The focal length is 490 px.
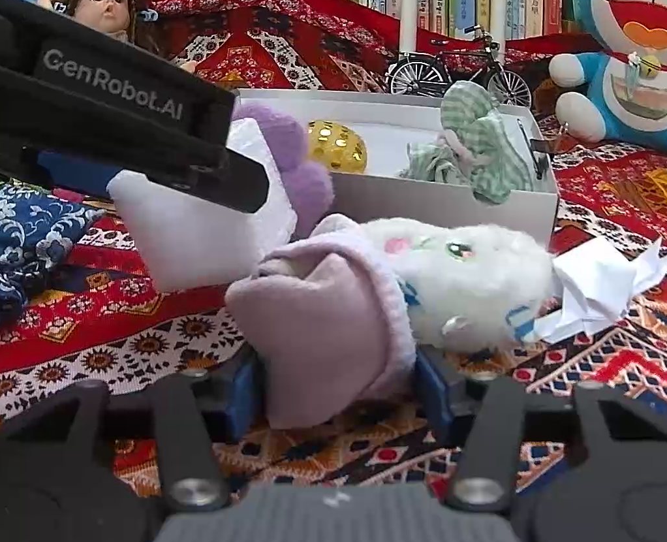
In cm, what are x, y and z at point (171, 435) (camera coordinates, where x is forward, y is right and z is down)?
(7.3, -2.6, 2.7)

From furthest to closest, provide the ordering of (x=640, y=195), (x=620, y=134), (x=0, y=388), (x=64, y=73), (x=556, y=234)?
(x=620, y=134) → (x=640, y=195) → (x=556, y=234) → (x=0, y=388) → (x=64, y=73)

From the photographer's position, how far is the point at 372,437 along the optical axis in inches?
5.99

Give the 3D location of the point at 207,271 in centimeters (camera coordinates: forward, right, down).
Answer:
(19.4, -5.1, 0.0)

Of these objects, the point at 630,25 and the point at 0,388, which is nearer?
the point at 0,388

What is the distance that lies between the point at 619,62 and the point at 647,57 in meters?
0.04

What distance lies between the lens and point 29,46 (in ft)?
0.23

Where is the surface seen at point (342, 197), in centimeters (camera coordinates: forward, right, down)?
(26.7, 0.5, -4.1)

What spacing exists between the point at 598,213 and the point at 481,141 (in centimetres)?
10.3

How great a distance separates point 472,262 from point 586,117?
381 mm

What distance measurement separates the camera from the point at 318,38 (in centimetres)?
55.6

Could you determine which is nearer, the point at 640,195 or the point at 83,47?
the point at 83,47

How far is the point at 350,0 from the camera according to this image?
528mm

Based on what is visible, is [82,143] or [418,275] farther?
[418,275]

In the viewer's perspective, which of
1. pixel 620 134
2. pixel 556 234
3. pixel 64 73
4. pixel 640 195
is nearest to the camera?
pixel 64 73

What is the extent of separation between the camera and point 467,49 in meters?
0.53

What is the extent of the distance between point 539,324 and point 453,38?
1.663ft

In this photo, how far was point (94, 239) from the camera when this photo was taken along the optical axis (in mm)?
274

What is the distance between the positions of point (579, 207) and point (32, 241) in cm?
33.4

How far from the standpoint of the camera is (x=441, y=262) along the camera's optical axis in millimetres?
173

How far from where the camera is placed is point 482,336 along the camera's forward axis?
0.17 metres

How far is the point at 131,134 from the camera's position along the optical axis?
88mm

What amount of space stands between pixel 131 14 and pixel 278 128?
391 mm
